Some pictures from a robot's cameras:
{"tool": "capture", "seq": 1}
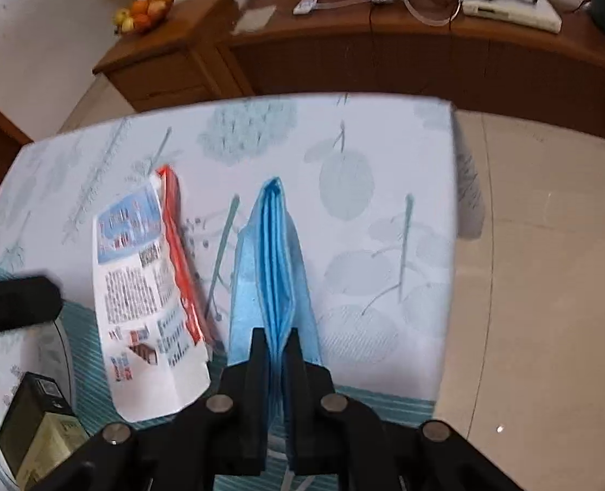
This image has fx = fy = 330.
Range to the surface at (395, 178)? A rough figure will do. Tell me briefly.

Looks like 197 millimeters.

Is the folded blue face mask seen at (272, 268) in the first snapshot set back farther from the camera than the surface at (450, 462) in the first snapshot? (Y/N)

Y

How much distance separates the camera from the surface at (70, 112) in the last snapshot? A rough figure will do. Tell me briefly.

1751 millimeters or so.

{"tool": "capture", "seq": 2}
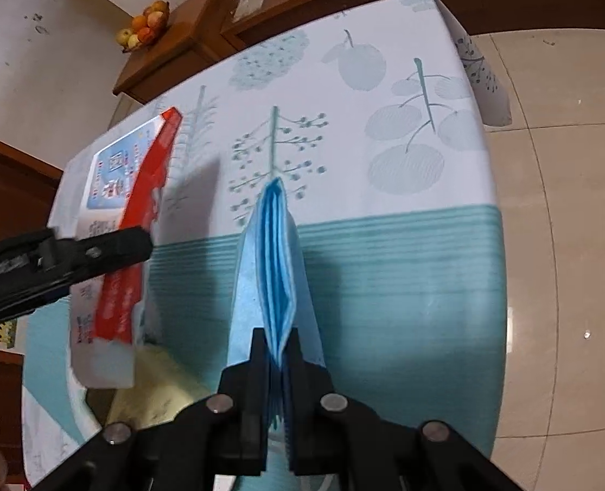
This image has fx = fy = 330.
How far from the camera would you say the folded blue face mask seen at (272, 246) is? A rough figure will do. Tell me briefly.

Close to 114 millimeters.

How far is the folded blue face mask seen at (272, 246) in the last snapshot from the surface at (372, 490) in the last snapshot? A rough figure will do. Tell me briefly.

About 83 millimeters, straight-line.

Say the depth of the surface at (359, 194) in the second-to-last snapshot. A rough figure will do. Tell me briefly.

199 millimeters from the camera.

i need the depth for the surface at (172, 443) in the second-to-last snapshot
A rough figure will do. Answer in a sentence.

It's roughly 58 millimeters from the lens.

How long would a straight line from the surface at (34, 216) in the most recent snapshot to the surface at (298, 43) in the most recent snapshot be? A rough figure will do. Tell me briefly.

2239 millimeters or so.

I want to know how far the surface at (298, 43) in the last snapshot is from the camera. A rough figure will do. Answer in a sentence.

Its depth is about 255 millimeters.

